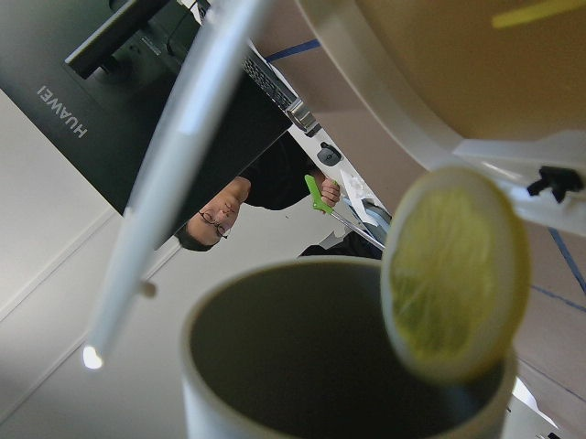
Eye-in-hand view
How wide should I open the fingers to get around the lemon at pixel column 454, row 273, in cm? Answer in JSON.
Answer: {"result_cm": 4.5}
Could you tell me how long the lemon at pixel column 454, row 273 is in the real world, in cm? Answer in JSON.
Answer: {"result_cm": 7.1}
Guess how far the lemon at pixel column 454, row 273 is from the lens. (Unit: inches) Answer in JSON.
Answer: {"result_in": 5.2}
